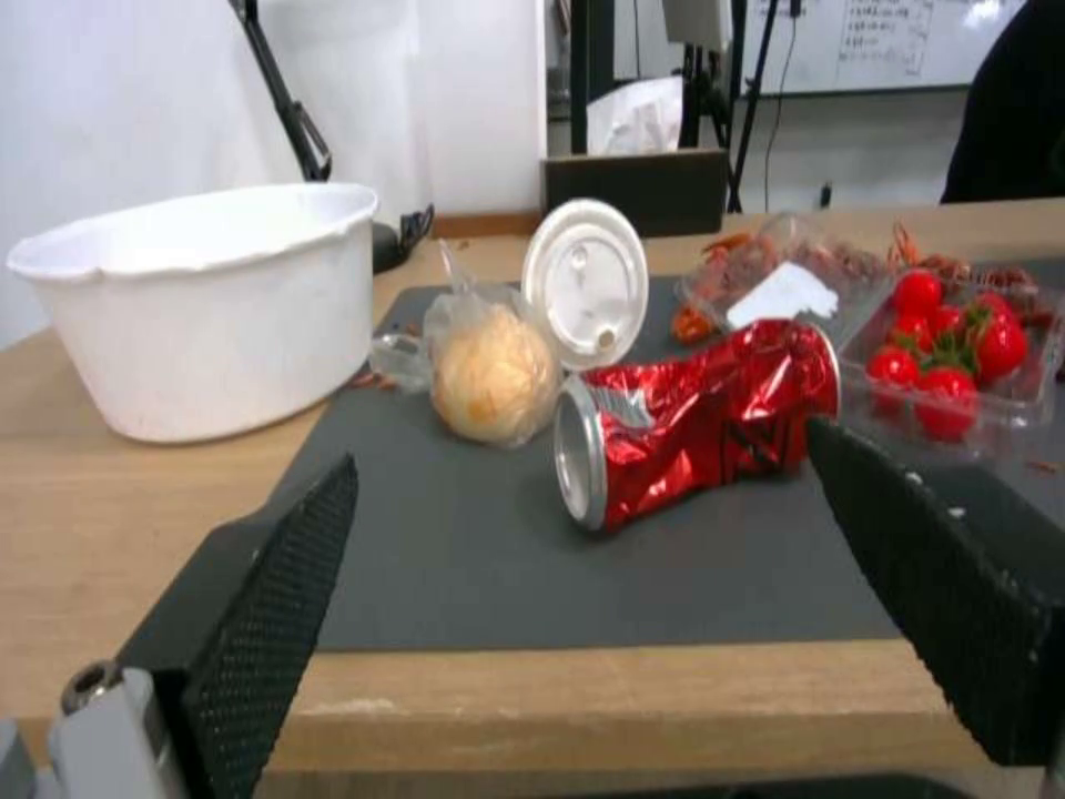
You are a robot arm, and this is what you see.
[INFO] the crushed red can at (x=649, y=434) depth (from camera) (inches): 9.7
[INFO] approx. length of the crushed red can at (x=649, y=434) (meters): 0.140
